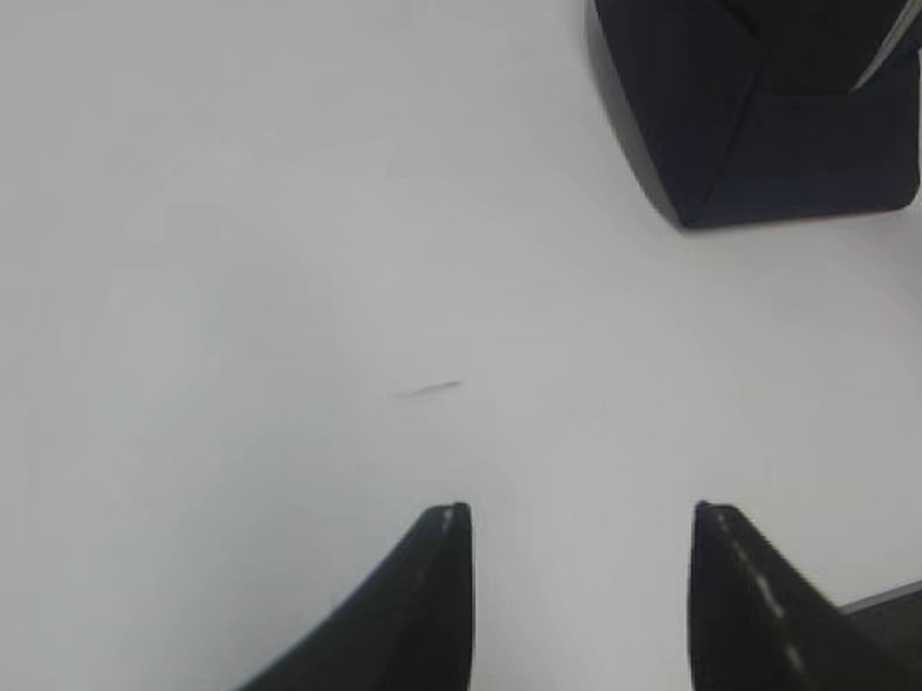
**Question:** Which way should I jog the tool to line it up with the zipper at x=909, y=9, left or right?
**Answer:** Right

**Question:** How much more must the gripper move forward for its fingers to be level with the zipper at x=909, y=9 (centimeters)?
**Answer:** 30.4 centimeters

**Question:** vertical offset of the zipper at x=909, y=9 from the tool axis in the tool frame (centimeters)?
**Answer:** Up: 7.8 centimeters

